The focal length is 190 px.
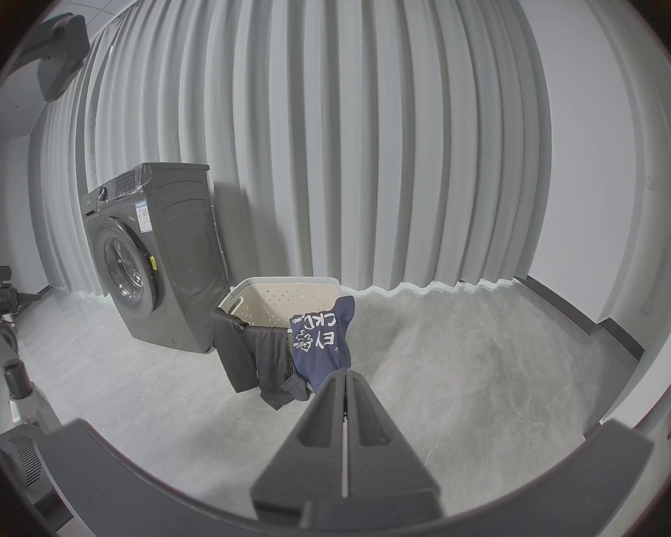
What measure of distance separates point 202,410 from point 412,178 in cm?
148.0

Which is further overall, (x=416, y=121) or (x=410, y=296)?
(x=410, y=296)

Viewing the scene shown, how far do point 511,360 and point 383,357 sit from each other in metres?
0.608

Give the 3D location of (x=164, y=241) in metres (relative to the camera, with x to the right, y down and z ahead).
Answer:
(-0.627, -0.099, 0.571)

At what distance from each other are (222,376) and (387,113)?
1.486 m

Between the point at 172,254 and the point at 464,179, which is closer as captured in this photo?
the point at 172,254

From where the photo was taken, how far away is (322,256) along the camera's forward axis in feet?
3.842

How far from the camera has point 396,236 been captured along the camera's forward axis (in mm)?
1094

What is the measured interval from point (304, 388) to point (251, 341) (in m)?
0.206

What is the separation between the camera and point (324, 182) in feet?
3.191

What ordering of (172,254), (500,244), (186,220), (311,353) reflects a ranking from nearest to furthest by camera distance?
(311,353)
(172,254)
(186,220)
(500,244)

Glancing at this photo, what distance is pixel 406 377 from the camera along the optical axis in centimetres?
66.8

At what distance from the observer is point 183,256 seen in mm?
682

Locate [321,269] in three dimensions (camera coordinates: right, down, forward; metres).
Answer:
(-0.089, 0.006, 1.214)

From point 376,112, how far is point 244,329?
1.170 metres

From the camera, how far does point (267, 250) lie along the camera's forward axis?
1.158 m

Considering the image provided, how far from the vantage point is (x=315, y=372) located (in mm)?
489

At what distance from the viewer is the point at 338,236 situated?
1158 mm

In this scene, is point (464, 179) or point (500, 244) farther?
point (500, 244)

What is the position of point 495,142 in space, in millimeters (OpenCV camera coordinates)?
(975, -774, 840)

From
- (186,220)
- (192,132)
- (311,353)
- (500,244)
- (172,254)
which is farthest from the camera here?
(500,244)

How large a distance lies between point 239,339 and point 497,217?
61.96 inches

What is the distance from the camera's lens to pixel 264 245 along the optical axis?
113.4cm
